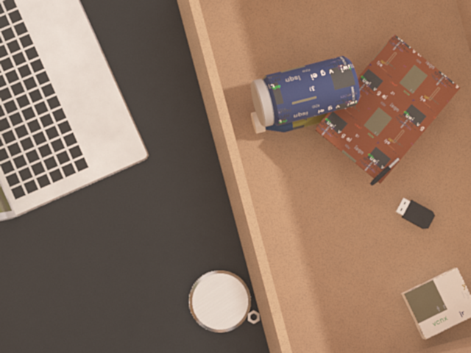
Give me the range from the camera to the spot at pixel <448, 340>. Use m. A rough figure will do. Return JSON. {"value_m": 1.9}
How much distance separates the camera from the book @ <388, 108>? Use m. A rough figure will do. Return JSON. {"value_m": 1.9}
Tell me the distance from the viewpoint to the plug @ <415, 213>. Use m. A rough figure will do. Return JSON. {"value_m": 1.9}
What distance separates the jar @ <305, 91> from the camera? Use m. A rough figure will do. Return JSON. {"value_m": 1.8}
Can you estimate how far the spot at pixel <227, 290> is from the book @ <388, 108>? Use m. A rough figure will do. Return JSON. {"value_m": 0.3}
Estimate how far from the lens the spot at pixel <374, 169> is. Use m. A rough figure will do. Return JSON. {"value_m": 1.9}
